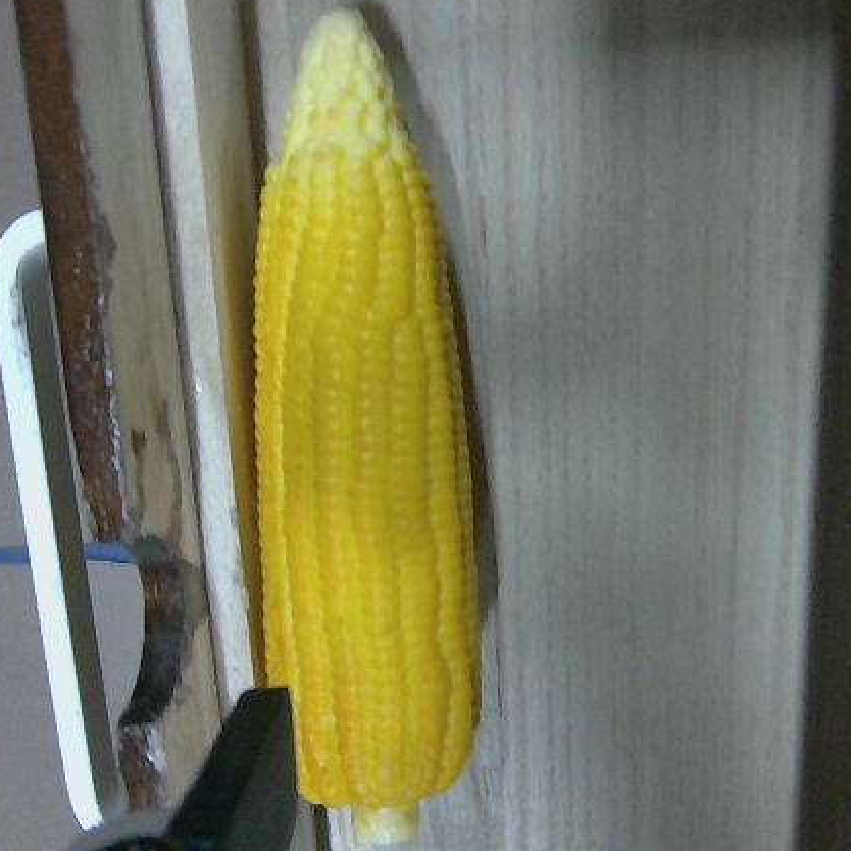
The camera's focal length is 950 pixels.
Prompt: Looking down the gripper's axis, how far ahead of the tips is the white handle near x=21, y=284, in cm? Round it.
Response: Still 6 centimeters.

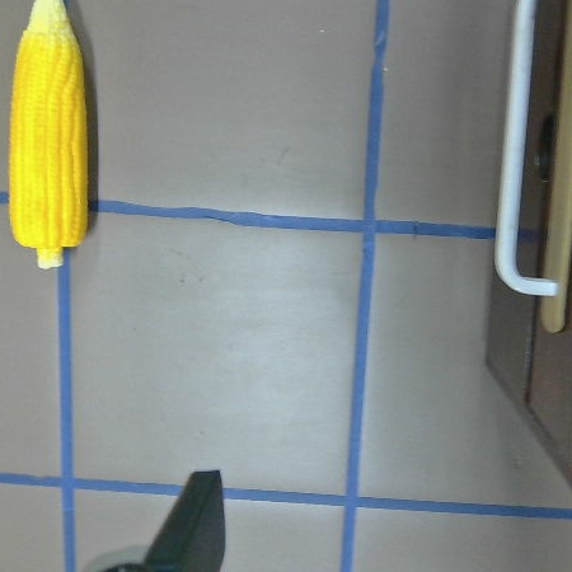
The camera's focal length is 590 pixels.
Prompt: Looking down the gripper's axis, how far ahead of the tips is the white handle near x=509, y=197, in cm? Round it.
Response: Still 16 centimeters.

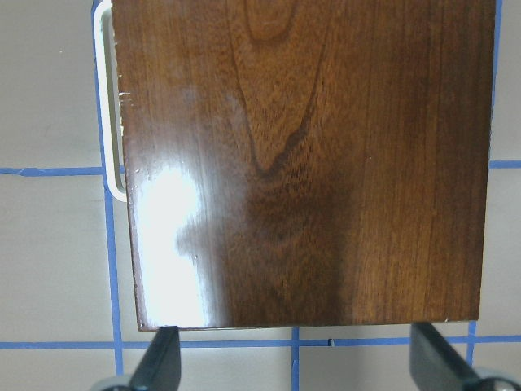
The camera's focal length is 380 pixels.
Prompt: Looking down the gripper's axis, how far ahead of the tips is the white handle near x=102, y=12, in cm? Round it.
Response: Still 16 centimeters.

